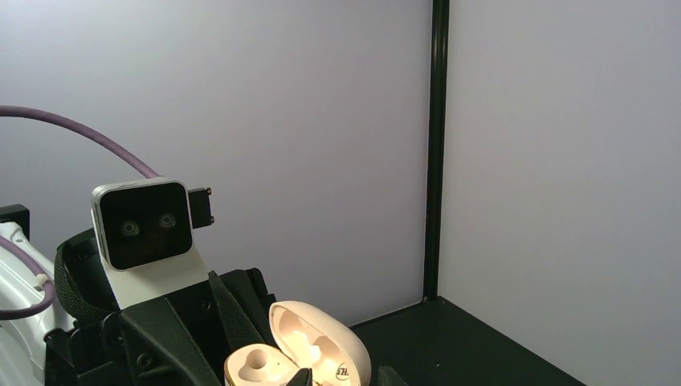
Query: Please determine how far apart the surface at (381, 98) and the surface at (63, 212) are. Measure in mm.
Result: The surface at (63, 212) lies at a distance from the surface at (381, 98) of about 668 mm.
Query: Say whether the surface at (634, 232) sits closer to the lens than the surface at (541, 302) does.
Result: yes
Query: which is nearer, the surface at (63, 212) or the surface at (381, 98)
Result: For the surface at (63, 212) versus the surface at (381, 98), closer to the camera is the surface at (63, 212).
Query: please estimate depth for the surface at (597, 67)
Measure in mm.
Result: From the lens, the surface at (597, 67) is about 549 mm away.
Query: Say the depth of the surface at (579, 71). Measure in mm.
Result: Along the camera's viewing axis, the surface at (579, 71) is 575 mm out.
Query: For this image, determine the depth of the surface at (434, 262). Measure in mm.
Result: Measured from the camera, the surface at (434, 262) is 953 mm away.
